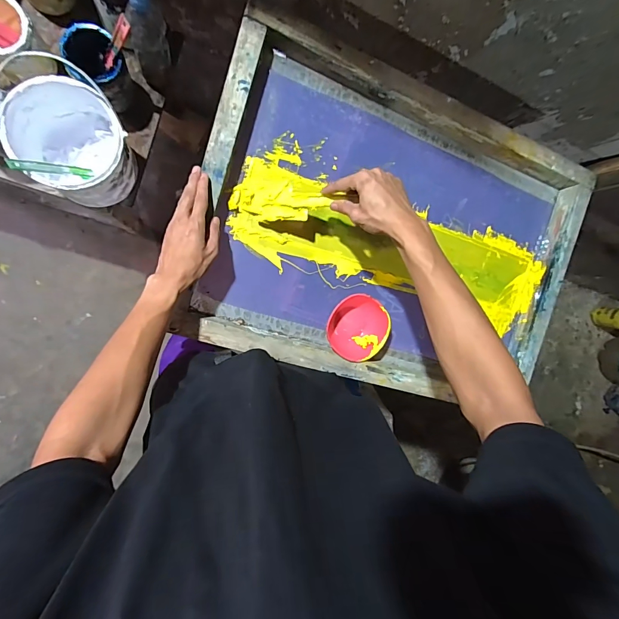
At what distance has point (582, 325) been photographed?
87.60 inches

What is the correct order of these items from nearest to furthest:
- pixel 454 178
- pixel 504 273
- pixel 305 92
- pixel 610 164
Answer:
pixel 305 92 → pixel 454 178 → pixel 504 273 → pixel 610 164

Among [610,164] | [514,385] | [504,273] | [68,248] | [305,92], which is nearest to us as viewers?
[514,385]

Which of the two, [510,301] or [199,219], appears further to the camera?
[510,301]

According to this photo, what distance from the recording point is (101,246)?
1.290 metres

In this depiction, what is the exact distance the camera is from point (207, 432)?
0.331 metres

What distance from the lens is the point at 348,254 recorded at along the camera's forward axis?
2.142 feet

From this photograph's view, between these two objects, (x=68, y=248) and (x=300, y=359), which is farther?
(x=68, y=248)

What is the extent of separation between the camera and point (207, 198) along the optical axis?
523mm

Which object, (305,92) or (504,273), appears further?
(504,273)

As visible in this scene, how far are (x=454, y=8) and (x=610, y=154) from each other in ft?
2.113

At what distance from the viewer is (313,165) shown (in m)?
0.619

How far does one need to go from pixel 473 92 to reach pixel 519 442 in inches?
35.25

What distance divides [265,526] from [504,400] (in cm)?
28.6

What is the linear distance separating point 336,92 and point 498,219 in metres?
0.406

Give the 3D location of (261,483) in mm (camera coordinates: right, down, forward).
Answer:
(-33, 118, 241)

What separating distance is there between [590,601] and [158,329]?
44.7 centimetres

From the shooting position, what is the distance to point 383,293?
687 mm

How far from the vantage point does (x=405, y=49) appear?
2.783ft

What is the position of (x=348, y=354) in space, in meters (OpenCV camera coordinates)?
(0.071, 0.082, 0.649)

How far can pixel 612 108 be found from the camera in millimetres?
813

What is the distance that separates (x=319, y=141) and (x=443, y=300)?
36.6cm

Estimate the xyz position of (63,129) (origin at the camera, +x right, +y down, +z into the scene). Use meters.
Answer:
(-0.532, -0.389, 0.754)
